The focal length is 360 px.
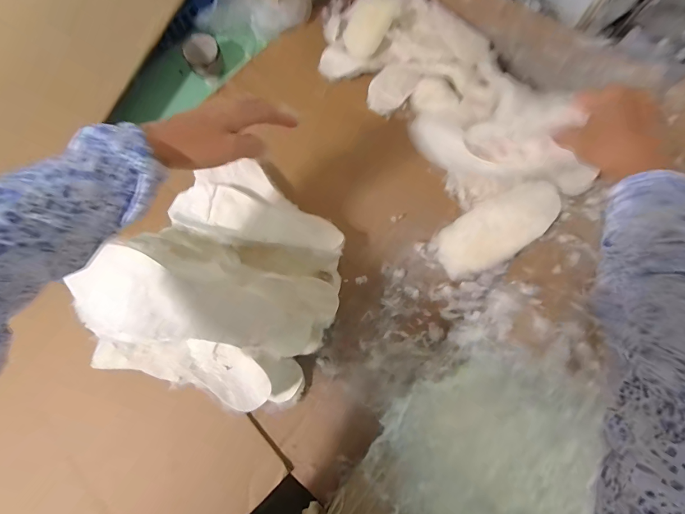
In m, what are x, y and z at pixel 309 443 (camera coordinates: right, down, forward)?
(-0.046, 0.266, 0.506)

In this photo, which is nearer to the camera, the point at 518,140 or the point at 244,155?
the point at 244,155

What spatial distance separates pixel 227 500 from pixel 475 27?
2.641 ft

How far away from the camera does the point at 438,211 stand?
0.58 meters

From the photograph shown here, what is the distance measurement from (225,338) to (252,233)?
166 mm

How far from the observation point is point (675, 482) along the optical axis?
0.19 metres

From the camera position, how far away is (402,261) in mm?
562

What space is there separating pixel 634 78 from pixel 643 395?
441 millimetres

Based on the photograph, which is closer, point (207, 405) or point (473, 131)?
point (473, 131)

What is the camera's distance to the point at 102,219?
275 millimetres

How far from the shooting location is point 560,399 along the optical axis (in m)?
0.47

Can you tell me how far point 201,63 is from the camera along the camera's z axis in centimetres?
63.7

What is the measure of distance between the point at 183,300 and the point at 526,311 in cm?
43.7

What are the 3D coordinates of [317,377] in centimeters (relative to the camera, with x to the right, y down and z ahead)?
(-3.7, 17.9, 52.7)

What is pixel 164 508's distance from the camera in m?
0.46

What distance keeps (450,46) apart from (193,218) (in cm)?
51.4

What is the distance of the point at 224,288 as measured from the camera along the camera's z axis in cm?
44.6

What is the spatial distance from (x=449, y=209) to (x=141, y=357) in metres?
0.50

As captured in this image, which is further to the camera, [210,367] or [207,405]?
[207,405]

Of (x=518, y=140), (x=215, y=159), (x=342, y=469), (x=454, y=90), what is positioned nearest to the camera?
(x=215, y=159)

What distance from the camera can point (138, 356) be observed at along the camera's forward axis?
466 mm

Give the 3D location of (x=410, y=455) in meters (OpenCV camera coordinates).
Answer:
(0.089, 0.257, 0.461)

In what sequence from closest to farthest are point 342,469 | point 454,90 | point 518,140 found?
point 518,140, point 342,469, point 454,90
